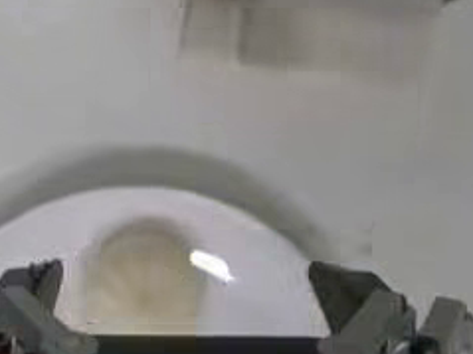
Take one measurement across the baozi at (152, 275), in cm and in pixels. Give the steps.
Real size: about 8.1 cm
Edge pixels: (84, 275), (204, 275)
Apparent size = 204 - 84 = 120 px
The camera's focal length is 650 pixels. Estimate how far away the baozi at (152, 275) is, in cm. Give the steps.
Depth = focal length * real size / apparent size = 650 * 8.1 / 120 = 43.9 cm
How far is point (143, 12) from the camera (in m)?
0.44
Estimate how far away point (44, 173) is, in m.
0.43
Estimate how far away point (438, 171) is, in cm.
47.1
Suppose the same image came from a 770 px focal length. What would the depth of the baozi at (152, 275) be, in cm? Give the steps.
Depth = focal length * real size / apparent size = 770 * 8.1 / 120 = 52.0 cm
